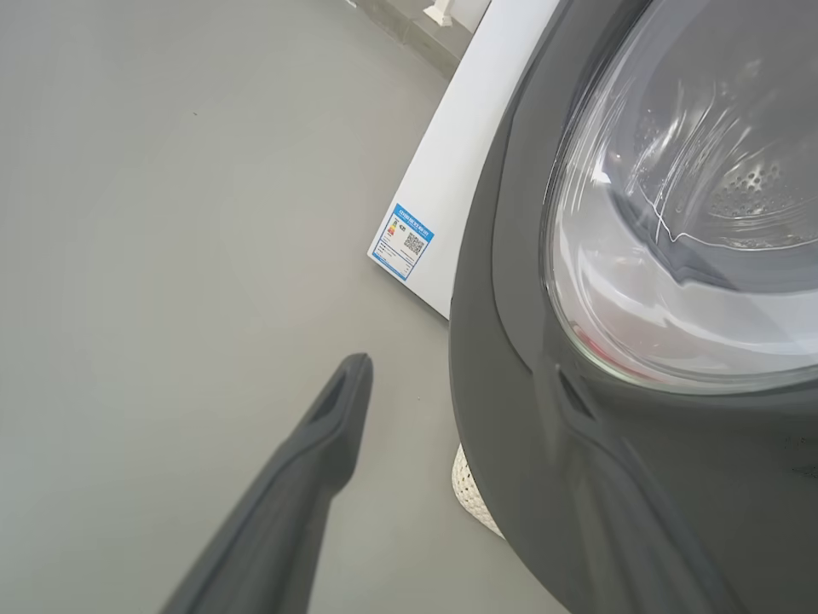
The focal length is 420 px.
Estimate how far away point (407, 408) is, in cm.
55.0
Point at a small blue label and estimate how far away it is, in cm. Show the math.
Location: (404, 237)
Opposite edges: (383, 230), (420, 255)
Span in pixels = √((420 − 383)² + (255 − 230)²) = 45 px
Physical span ≈ 6.4 cm
Distance from the camera = focal length × physical span ÷ span in pixels = 420 × 6.4 ÷ 45 = 59.7 cm
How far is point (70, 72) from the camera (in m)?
0.605
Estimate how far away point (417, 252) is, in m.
0.602
